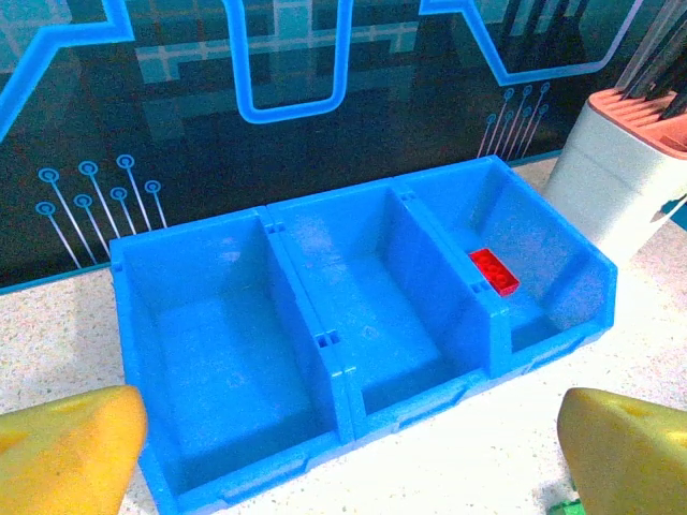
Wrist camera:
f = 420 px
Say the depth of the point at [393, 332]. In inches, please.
Its depth is about 18.7 in.

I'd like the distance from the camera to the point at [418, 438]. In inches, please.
15.8 in, roughly.

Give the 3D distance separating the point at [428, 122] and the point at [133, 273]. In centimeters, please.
43.6 cm

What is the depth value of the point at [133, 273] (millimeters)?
The camera is 399 mm from the point at [133, 273].

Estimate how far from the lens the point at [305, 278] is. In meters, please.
It's 0.378 m away.

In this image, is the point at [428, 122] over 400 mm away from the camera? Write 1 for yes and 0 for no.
1

